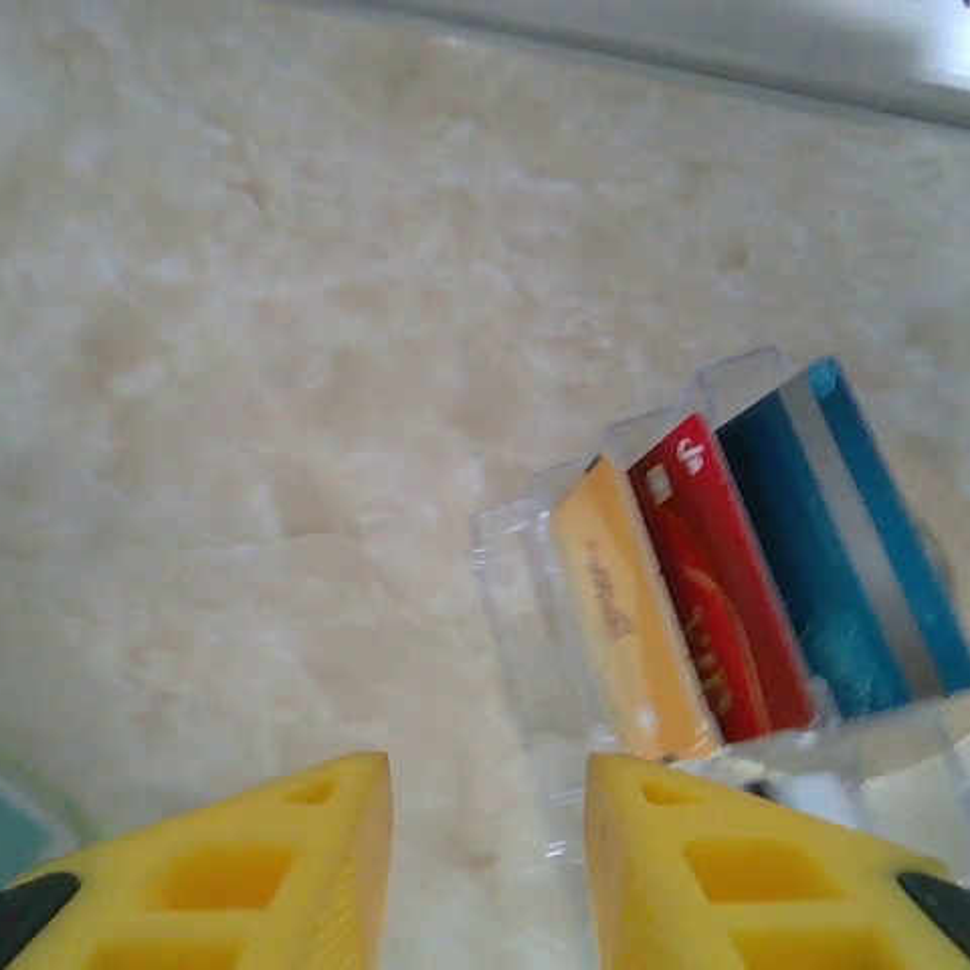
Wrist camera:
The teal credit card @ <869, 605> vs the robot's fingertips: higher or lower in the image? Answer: higher
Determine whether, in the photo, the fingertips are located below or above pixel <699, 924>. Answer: above
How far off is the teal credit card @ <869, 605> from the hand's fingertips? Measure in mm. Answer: 135 millimeters
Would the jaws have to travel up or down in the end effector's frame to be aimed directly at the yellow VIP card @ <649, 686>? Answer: down
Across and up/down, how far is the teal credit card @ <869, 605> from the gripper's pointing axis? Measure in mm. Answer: 93 millimeters to the right and 35 millimeters down
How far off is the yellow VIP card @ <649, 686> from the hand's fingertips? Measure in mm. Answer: 145 millimeters
